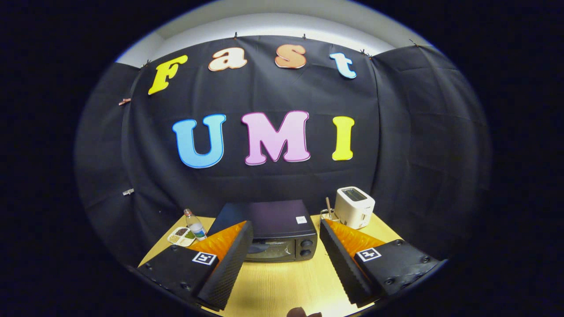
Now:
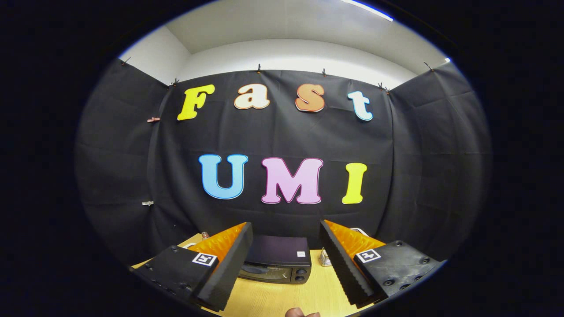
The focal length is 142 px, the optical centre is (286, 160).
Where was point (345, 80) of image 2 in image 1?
[326, 43]
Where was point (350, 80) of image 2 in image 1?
[332, 44]
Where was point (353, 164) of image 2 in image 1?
[340, 118]
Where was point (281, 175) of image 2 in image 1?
[264, 130]
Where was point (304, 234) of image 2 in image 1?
[298, 196]
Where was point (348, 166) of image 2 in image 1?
[335, 120]
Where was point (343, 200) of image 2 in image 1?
[333, 157]
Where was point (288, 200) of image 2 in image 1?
[274, 158]
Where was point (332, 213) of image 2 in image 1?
[323, 171]
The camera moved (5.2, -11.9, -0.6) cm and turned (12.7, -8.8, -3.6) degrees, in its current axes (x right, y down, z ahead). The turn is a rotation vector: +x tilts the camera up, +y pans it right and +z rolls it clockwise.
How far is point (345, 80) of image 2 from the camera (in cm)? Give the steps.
Same point in image 1: (326, 43)
Lens distortion: too large to triangulate
Depth ≈ 82.9 cm
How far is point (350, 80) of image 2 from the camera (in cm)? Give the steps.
Same point in image 1: (332, 44)
Lens distortion: too large to triangulate
Depth ≈ 83.6 cm
